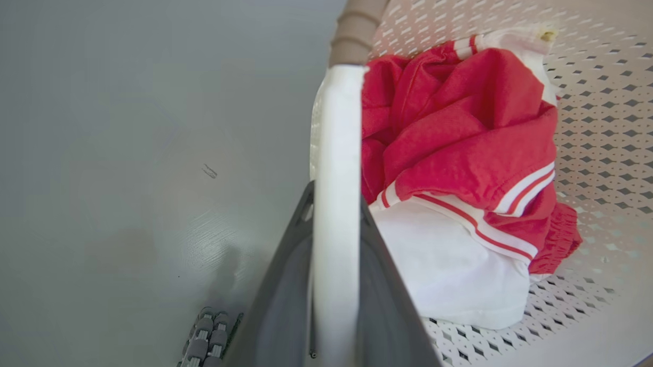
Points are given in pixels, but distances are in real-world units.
The estimated distance from the spot at (464,71) to the spot at (428,65) is 3 cm.
From the spot at (459,173) to the spot at (526,132) it is 5 cm.
Taking depth into account, the spot at (496,216) and the spot at (442,244) are 4 cm apart.
Depth comparison of the spot at (459,173) and the spot at (464,71): the farther is the spot at (464,71).
From where the picture was taken, the spot at (526,132) is about 15 cm away.
The distance from the camera to the spot at (442,244) is 16 cm.
From the lens, the spot at (428,65) is about 19 cm away.
